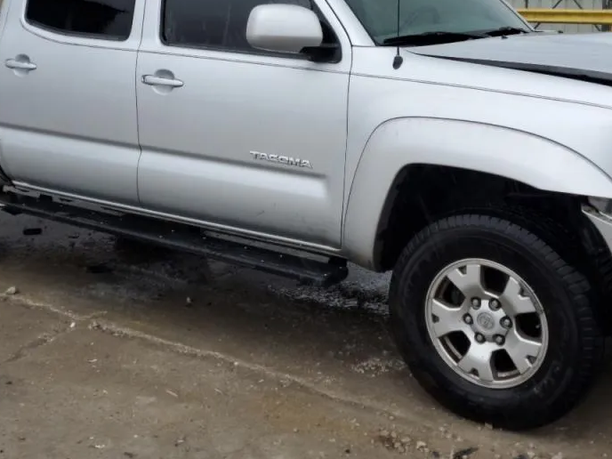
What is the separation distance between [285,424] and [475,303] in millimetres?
894

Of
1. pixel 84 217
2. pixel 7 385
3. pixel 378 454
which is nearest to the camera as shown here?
pixel 378 454

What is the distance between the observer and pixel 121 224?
180 inches

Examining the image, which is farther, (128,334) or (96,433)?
(128,334)

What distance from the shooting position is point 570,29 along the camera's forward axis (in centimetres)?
1981

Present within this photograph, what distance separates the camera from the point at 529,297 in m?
3.24

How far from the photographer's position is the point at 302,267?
3850mm

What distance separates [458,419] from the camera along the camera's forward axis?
3.55m

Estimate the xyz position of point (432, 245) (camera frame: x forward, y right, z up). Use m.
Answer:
(3.40, 0.49, -0.06)

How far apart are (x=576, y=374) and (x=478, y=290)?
467 millimetres

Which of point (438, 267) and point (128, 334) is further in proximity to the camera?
point (128, 334)

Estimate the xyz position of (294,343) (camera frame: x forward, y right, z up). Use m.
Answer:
(4.37, -0.05, -0.56)

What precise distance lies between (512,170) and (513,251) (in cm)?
30

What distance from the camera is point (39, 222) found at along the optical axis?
6.66 metres

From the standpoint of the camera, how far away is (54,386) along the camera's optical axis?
392cm

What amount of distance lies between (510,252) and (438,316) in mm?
425

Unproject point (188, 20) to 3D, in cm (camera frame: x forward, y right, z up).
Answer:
(417, -56, 100)

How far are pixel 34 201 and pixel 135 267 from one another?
0.83m

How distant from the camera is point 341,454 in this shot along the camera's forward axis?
333 cm

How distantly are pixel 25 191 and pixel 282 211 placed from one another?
193 centimetres

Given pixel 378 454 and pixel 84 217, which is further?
pixel 84 217

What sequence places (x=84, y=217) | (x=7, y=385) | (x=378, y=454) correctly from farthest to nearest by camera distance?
1. (x=84, y=217)
2. (x=7, y=385)
3. (x=378, y=454)

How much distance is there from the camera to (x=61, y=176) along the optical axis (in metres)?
4.71
